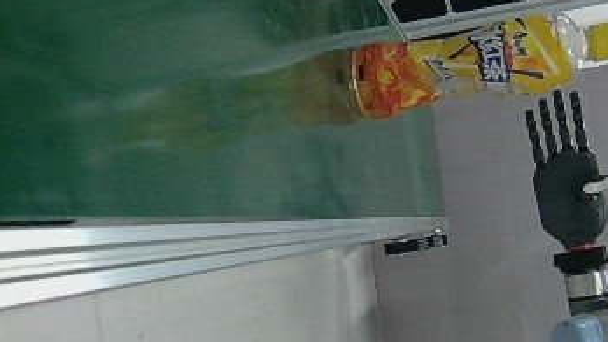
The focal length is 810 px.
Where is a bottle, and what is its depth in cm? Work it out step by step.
Pixel: (459, 62)
Opposite edges: (480, 29), (489, 93)
Apparent span = sqrt((489 - 480)^2 + (93 - 29)^2) = 65 px
Physical span ≈ 5.7 cm
Depth = focal length * physical span / apparent span = 810 * 5.7 / 65 = 71.0 cm
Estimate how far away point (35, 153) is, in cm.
20.0
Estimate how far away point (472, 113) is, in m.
1.713
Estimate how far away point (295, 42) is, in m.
0.495
